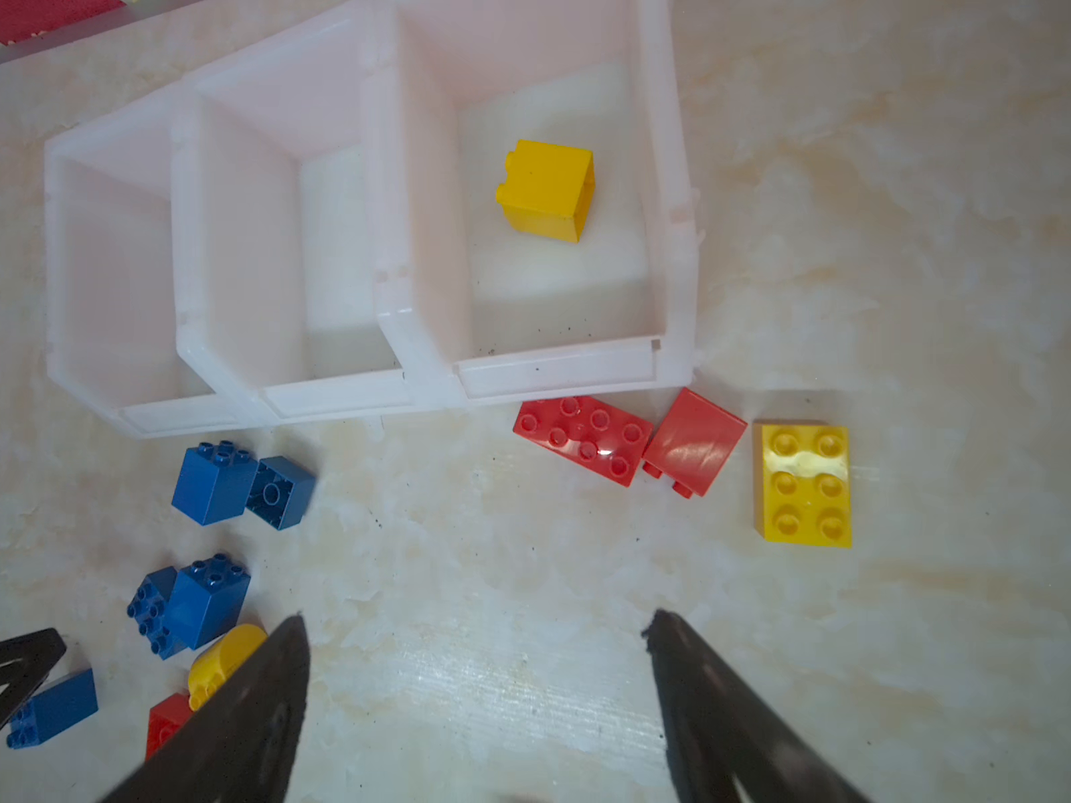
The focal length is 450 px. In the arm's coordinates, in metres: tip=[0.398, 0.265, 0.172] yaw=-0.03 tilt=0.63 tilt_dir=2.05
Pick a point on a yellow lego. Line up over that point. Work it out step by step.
Yellow lego: at (800, 453)
Where the gripper would land: (573, 515)
Error right in the image ≈ 0.101 m
Error up in the image ≈ 0.035 m
Image right, in the arm's axes = (cos(yaw), sin(yaw)) = (cos(-0.03), sin(-0.03)) = (1.000, -0.030)
Image up, in the arm's axes = (-sin(yaw), cos(yaw)) = (0.030, 1.000)
Move = error right × image right + error up × image up = 0.101 × (1.000, -0.030) + 0.035 × (0.030, 1.000) = (0.102, 0.032) m
Goal = tip + move = (0.398, 0.265) + (0.102, 0.032) = (0.500, 0.297) m
Distance to move = √(0.102² + 0.032²) = 0.107 m
Lined up before moving (within 0.02 m)? 0.107 ≥ 0.02, so no
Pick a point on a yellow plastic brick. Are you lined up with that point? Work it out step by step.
Yellow plastic brick: at (225, 656)
Where the gripper would land: (573, 515)
Error right in the image ≈ -0.210 m
Error up in the image ≈ -0.091 m
Image right, in the arm's axes = (cos(yaw), sin(yaw)) = (cos(-0.03), sin(-0.03)) = (1.000, -0.030)
Image up, in the arm's axes = (-sin(yaw), cos(yaw)) = (0.030, 1.000)
Move = error right × image right + error up × image up = -0.210 × (1.000, -0.030) + (-0.091) × (0.030, 1.000) = (-0.213, -0.085) m
Goal = tip + move = (0.398, 0.265) + (-0.213, -0.085) = (0.185, 0.180) m
Distance to move = √((-0.213)² + (-0.085)²) = 0.229 m
Lined up (within 0.02 m)? 0.229 ≥ 0.02, so no
